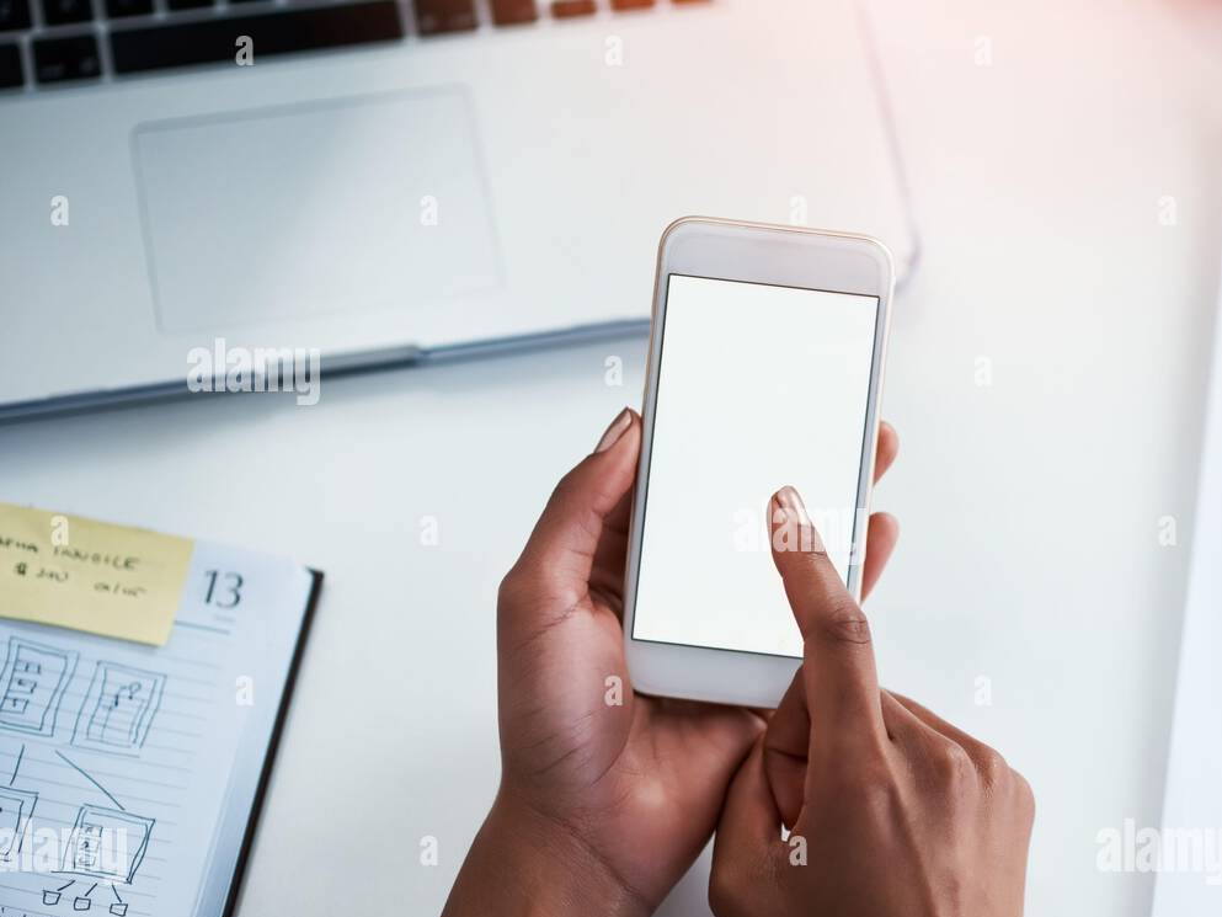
### How long is the laptop trackpad at its longest point in millimetres? Say it as you would aloud.
One hundred four millimetres

### Planning a pinch grasp: is the smartphone narrower than the 100 millimetres finger gap? True or false?
True

### The laptop trackpad is how far from the camera in millimetres? Say it as you would aloud.
Five hundred twenty-one millimetres

### Please, the length of the smartphone in millimetres? Say it as you would aloud.
One hundred thirty-five millimetres

### What is the distance between the camera and the smartphone in millimetres? Say it as you would aloud.
Four hundred eighty-one millimetres

